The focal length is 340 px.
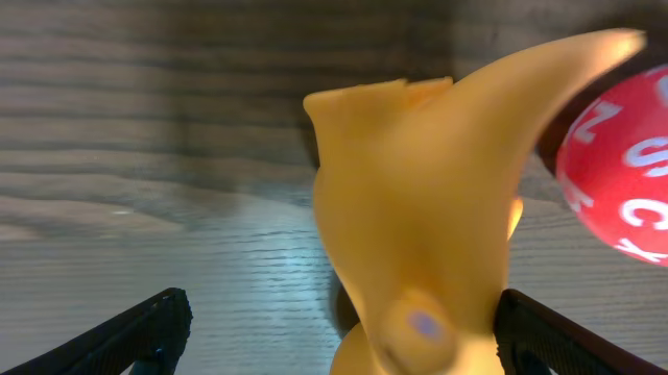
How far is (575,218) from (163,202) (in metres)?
0.17

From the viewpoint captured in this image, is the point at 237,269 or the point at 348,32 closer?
the point at 348,32

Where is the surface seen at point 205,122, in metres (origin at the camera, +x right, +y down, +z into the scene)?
(-0.050, -0.025, 0.129)

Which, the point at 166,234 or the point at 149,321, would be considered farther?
the point at 166,234

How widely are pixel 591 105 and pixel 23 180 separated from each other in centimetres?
21.0

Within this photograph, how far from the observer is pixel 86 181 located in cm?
13.3

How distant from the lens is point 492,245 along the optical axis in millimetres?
87

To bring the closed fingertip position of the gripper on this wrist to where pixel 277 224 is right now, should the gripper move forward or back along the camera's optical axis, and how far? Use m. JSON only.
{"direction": "forward", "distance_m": 0.045}

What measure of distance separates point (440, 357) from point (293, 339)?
0.289 ft

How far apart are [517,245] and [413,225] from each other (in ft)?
0.28

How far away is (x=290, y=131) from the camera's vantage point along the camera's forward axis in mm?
131

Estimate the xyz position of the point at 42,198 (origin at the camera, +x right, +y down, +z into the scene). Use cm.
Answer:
(-11.8, 0.4, 13.4)

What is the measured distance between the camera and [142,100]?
0.13 metres

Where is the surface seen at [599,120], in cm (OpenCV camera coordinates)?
(8.0, -2.1, 10.3)

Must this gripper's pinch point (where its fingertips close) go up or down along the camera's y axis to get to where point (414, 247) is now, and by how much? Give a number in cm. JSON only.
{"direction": "up", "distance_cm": 1.9}

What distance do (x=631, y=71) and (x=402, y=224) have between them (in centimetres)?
12.1

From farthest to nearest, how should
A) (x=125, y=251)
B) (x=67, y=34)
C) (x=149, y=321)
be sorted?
1. (x=125, y=251)
2. (x=67, y=34)
3. (x=149, y=321)

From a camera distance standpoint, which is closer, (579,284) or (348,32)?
(348,32)

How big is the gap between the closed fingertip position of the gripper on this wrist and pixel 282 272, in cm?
5.5

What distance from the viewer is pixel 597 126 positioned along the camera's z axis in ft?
0.34

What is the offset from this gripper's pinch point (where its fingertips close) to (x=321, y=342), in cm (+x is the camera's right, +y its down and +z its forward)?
(-0.6, 3.7, 5.9)

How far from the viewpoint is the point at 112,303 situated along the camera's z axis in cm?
14.6

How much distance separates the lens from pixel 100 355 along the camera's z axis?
65 mm

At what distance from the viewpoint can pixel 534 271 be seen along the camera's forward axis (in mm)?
150

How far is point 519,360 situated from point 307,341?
3.91 inches

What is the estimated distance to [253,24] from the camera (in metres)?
0.12

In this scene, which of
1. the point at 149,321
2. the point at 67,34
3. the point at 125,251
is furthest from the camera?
the point at 125,251
